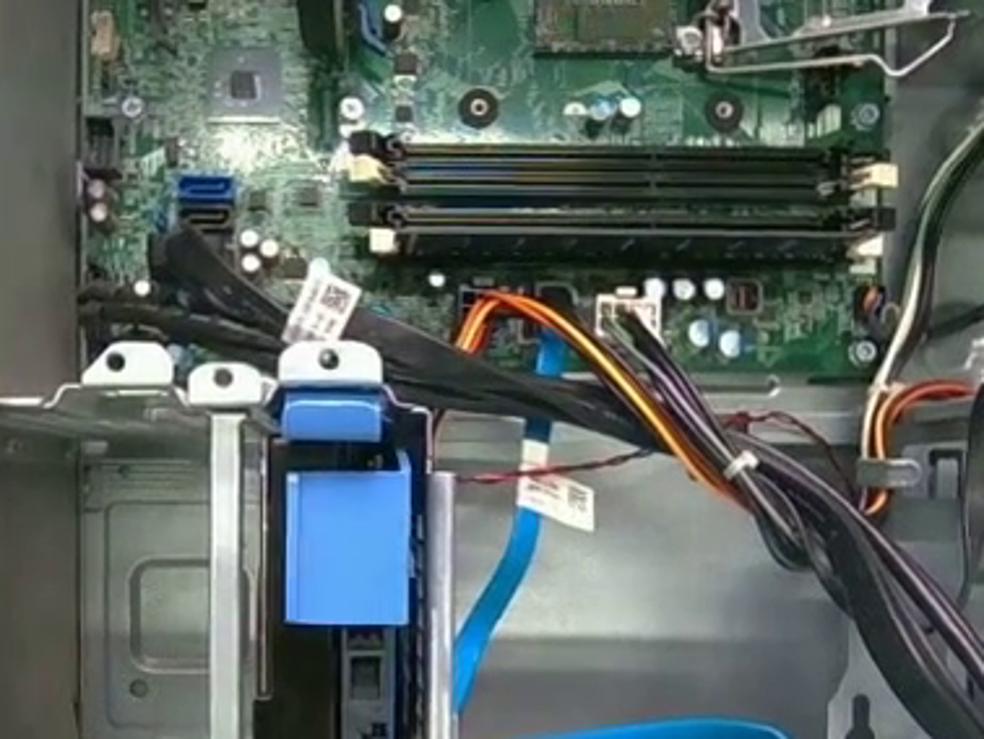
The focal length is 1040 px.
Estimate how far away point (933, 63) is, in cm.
31.0
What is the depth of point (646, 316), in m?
0.292
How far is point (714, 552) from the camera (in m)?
0.339
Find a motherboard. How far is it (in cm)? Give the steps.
Location: (415, 79)
Endpoints: (87, 124), (886, 124)
Size in pixels = 886 - 87 = 799 px
True size ~ 24.5 cm
Depth = focal length * true size / size in pixels = 1040 * 24.5 / 799 = 31.9 cm
